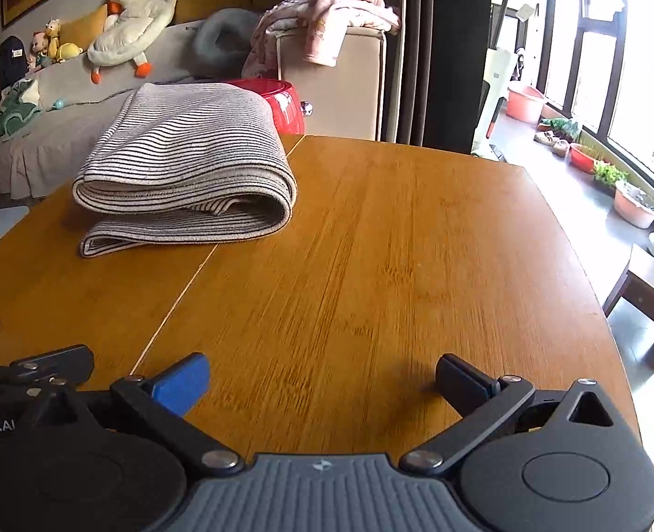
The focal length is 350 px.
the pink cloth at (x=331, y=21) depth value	0.60 metres.
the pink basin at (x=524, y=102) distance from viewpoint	2.64 metres.
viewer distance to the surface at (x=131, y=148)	0.21 metres.
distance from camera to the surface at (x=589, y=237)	1.25 metres.
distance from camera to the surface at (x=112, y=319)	0.18 metres.
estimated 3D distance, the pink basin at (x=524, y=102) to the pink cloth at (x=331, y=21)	2.95 metres.
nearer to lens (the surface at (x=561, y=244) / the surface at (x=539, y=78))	The surface at (x=561, y=244).
